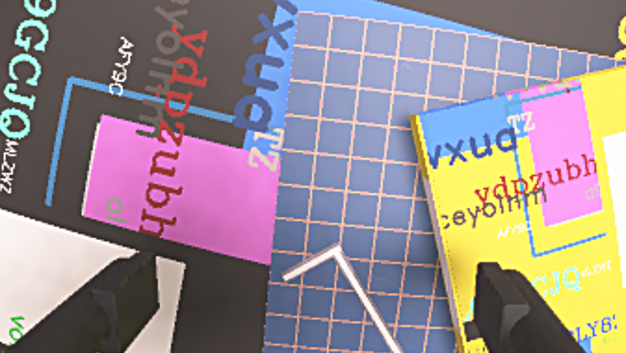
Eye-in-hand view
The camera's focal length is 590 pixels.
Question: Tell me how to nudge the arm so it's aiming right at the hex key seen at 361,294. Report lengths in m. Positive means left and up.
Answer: (-0.013, -0.020)

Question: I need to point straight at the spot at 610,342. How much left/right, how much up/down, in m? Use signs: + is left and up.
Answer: (-0.106, -0.040)

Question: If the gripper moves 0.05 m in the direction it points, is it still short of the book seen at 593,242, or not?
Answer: no

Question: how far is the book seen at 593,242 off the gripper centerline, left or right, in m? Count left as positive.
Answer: -0.095

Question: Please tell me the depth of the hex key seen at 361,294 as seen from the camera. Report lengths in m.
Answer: 0.205

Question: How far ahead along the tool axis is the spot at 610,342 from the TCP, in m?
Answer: 0.038

